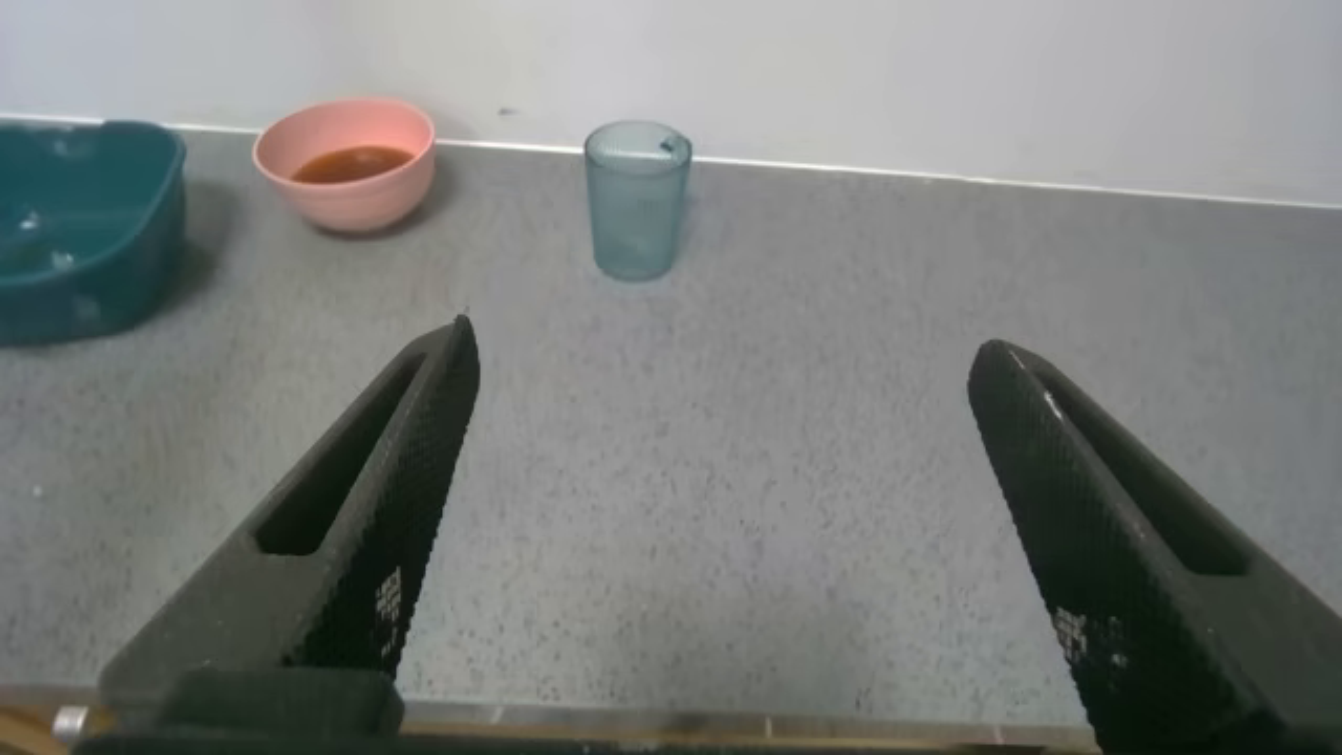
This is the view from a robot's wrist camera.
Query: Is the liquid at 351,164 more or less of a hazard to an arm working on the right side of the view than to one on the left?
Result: less
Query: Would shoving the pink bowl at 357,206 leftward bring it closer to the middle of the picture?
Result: no
